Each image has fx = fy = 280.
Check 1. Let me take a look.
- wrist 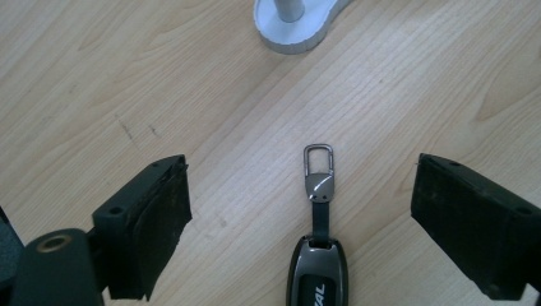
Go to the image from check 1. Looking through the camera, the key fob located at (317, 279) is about 7 inches away.
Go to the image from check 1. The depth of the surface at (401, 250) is 8 inches.
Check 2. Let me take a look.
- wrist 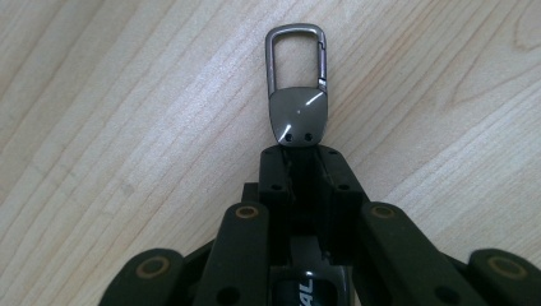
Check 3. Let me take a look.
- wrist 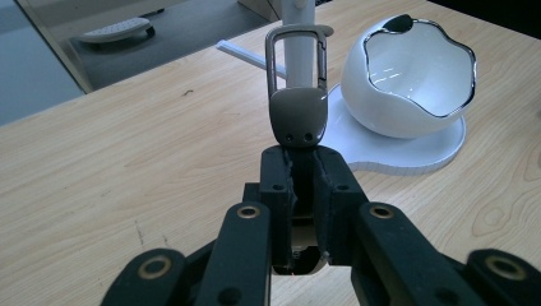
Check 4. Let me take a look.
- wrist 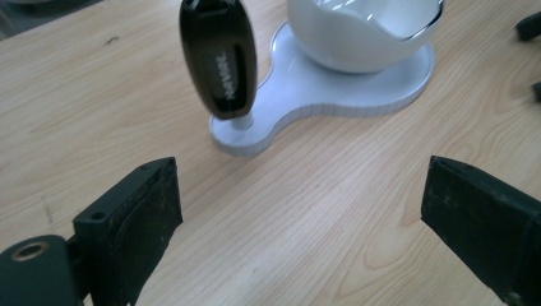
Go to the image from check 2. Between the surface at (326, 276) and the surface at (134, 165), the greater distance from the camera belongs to the surface at (134, 165).
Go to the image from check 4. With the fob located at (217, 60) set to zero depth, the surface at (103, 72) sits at 6 inches.
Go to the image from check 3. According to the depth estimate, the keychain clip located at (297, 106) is 4 inches from the camera.
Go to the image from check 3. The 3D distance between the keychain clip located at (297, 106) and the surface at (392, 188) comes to 9 inches.
